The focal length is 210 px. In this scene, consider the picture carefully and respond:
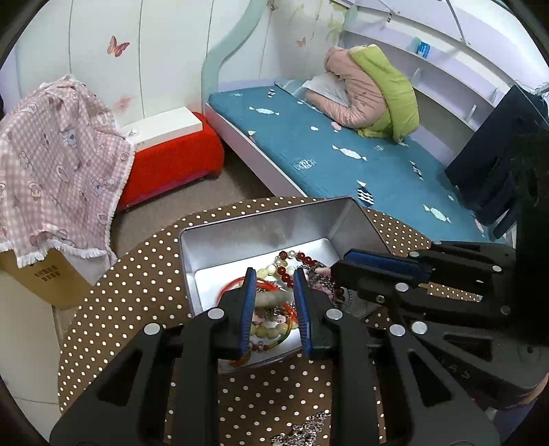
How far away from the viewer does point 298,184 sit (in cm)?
73.2

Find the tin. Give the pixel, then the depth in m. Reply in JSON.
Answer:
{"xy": [260, 223], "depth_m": 0.154}

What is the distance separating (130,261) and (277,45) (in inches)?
60.53

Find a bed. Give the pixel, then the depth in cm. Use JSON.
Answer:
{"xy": [342, 161], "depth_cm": 83.9}

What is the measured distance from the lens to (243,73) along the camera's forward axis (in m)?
1.126

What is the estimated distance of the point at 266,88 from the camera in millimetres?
1262

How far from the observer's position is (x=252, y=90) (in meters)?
1.215

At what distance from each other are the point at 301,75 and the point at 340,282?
1730mm

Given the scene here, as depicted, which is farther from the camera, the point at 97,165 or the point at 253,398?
the point at 97,165

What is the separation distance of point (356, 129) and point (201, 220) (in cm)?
114.8

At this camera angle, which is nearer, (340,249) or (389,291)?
(389,291)

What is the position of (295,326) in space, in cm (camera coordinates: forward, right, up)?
(15.9, 1.8, -8.7)

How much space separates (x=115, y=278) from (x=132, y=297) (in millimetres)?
30

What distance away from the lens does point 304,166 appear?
0.767 meters

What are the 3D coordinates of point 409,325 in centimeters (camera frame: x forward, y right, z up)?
(6.6, 5.5, -4.3)

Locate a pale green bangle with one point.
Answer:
[271,298]

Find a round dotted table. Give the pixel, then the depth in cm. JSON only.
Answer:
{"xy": [144, 274], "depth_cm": 16.9}

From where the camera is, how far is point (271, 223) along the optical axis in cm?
15.9

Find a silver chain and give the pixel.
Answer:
(301, 432)

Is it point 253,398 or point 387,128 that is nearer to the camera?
point 253,398

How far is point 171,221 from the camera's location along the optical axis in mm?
1027

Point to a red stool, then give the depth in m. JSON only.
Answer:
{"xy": [171, 161], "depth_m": 0.953}

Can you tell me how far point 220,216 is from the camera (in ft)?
0.726
